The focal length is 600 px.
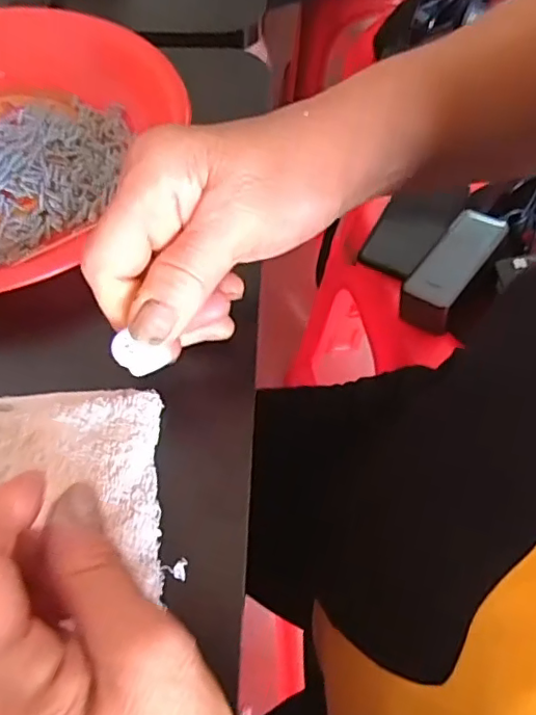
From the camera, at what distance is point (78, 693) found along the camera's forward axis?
0.131m

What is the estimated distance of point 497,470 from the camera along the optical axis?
372mm

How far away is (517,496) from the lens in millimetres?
364

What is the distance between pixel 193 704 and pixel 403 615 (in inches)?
9.59

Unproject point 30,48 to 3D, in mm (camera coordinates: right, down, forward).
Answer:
(-155, -200, 402)

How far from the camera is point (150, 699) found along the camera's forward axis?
0.450ft

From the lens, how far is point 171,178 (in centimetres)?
21.6

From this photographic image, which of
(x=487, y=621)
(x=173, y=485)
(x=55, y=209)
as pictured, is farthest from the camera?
(x=55, y=209)

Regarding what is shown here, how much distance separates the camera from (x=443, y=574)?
0.362 m

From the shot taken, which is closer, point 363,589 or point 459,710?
point 459,710

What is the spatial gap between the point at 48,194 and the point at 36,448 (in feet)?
0.537

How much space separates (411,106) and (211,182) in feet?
0.341

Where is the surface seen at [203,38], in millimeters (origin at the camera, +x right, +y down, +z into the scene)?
(-45, -215, 425)

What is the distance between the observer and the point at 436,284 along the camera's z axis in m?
0.598

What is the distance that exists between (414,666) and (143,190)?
0.296 meters

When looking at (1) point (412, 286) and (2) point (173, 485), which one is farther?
(1) point (412, 286)

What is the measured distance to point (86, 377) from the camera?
1.106 feet

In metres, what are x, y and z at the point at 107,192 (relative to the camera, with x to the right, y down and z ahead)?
(-0.092, -0.092, 0.344)

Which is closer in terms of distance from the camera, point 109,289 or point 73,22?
point 109,289

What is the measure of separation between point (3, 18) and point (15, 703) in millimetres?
424

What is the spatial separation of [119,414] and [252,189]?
0.110 metres

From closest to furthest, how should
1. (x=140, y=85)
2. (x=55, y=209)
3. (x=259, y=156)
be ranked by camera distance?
1. (x=259, y=156)
2. (x=55, y=209)
3. (x=140, y=85)

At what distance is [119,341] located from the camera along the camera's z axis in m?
0.228
